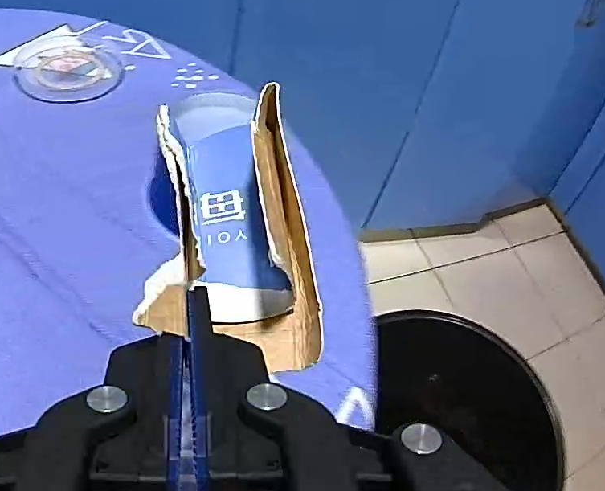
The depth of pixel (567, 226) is 136.1 centimeters.
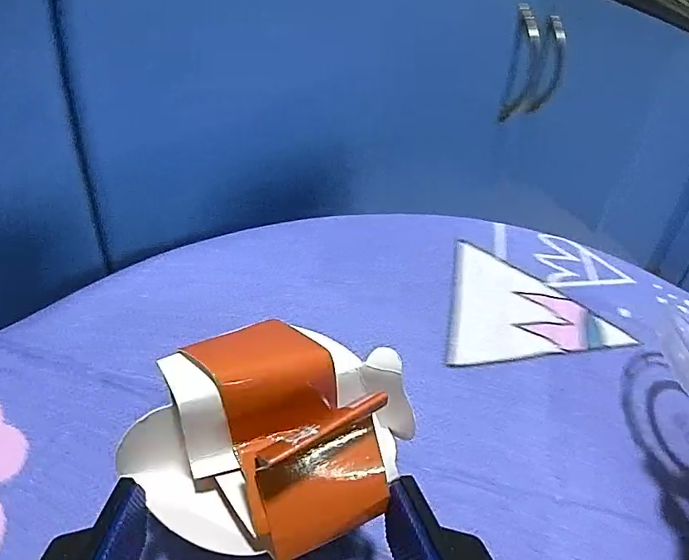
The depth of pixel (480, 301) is 23.4 centimeters.
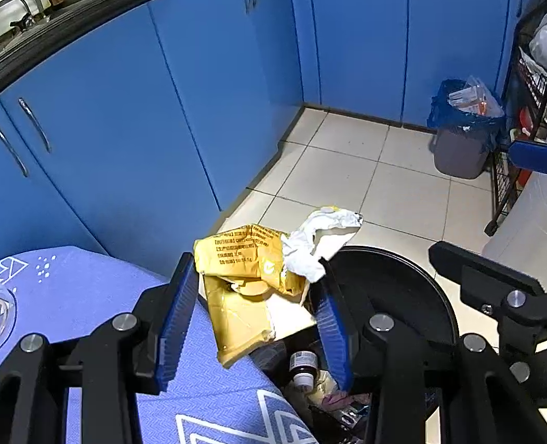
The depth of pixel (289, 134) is 135.2 centimeters.
